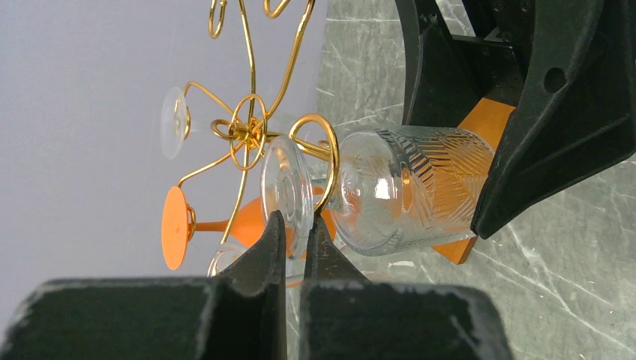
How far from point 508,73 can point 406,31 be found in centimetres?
6.3

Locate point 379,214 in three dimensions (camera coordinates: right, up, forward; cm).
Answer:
(2.9, -1.5, 15.1)

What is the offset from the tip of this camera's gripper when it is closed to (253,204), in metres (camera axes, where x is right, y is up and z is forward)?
(-0.062, -0.006, 0.197)

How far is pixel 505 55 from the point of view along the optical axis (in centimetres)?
17.7

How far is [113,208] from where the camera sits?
0.498 meters

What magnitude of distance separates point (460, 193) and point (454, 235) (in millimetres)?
26

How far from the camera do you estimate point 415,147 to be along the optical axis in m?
0.158

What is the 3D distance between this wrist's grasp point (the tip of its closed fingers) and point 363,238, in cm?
3.0

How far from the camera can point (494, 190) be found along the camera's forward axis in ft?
0.491

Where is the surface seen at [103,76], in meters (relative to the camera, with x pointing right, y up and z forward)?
(-0.312, 0.154, 0.468)

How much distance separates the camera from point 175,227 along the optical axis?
0.956ft

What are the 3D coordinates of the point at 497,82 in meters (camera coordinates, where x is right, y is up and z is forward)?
(0.112, 0.062, 0.200)

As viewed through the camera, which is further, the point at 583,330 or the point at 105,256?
the point at 105,256

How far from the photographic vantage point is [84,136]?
0.464 metres

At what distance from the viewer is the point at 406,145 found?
157 mm

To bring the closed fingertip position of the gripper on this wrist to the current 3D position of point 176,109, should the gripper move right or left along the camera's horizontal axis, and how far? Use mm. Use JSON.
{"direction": "left", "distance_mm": 132}

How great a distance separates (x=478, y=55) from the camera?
194 millimetres

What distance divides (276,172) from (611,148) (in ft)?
0.499

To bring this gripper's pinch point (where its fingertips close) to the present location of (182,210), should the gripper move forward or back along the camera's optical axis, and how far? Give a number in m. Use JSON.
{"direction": "forward", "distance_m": 0.133}

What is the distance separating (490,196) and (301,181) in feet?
0.293

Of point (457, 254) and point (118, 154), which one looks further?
point (118, 154)

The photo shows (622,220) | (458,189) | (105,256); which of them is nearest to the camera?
(458,189)

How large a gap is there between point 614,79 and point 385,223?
0.350 ft

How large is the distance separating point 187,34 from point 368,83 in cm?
31.9

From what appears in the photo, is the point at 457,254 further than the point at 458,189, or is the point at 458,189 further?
the point at 457,254

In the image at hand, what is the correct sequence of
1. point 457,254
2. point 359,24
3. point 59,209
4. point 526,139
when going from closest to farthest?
point 526,139
point 457,254
point 59,209
point 359,24

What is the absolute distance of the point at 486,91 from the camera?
0.214 meters
